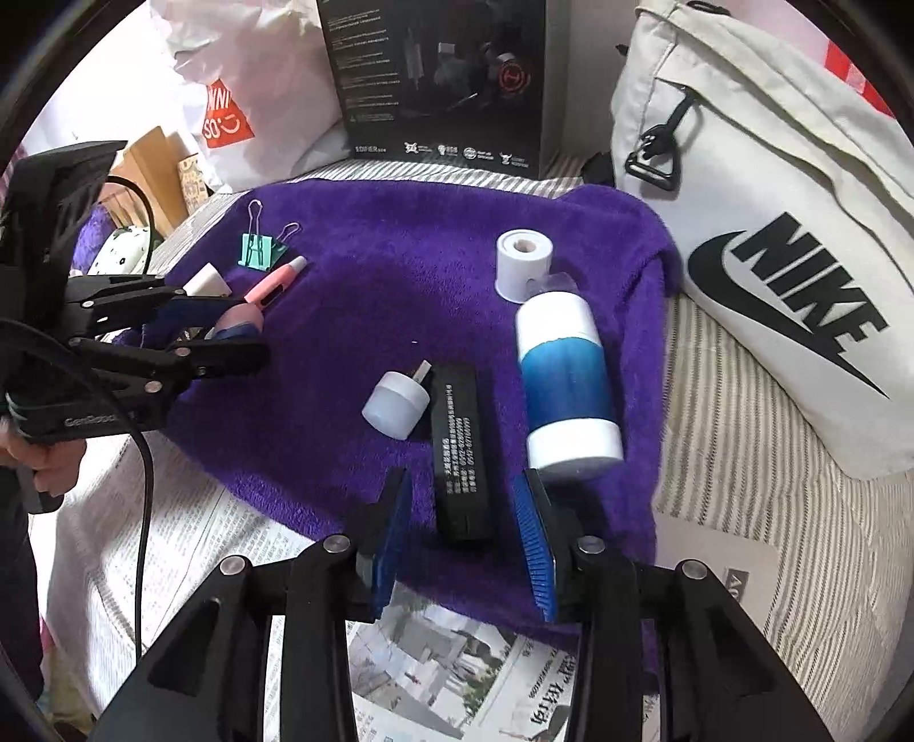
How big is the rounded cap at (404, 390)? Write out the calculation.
Physical size ≈ 3.4 cm
Edges: (380, 432), (419, 365)
Apparent size = sqrt((419 - 380)^2 + (432 - 365)^2) = 78 px
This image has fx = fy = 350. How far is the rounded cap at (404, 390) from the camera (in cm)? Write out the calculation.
Depth = focal length * physical size / apparent size = 350 * 3.4 / 78 = 15.3 cm
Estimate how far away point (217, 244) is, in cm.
22.3
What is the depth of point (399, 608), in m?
0.122
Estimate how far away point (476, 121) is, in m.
0.239
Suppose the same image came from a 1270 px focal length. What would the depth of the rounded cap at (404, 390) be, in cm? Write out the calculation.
Depth = focal length * physical size / apparent size = 1270 * 3.4 / 78 = 55.4 cm
